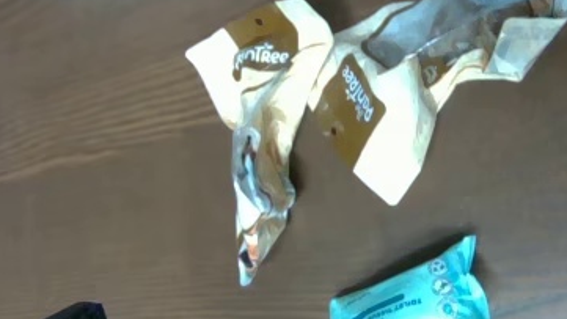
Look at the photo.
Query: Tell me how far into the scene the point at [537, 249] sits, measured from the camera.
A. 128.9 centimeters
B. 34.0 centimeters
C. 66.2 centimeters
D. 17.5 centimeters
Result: B. 34.0 centimeters
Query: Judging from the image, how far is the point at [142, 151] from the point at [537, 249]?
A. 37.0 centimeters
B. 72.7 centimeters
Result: A. 37.0 centimeters
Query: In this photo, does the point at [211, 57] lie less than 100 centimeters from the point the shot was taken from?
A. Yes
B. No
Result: A. Yes
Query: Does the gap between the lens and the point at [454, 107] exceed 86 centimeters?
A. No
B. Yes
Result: A. No
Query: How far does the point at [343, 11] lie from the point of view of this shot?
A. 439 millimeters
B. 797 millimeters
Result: A. 439 millimeters
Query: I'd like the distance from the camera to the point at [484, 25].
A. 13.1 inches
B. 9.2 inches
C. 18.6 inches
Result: A. 13.1 inches
